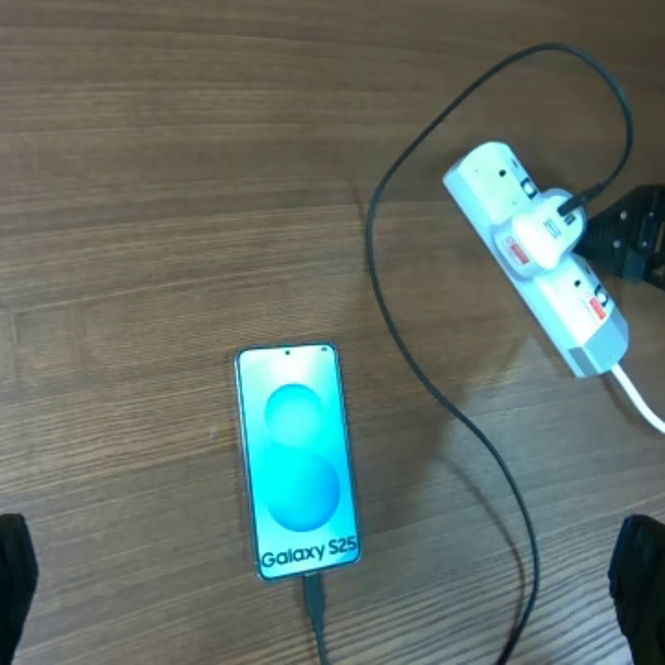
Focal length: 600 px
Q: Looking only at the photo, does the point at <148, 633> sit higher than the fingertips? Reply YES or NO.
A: NO.
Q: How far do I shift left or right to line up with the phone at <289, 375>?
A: I'd say 2.7 centimetres left.
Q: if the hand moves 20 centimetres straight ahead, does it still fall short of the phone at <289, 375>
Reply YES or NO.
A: YES.
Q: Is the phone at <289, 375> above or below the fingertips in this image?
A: In the image, the phone at <289, 375> is above the fingertips.
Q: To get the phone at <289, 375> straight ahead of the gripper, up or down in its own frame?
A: Move down.
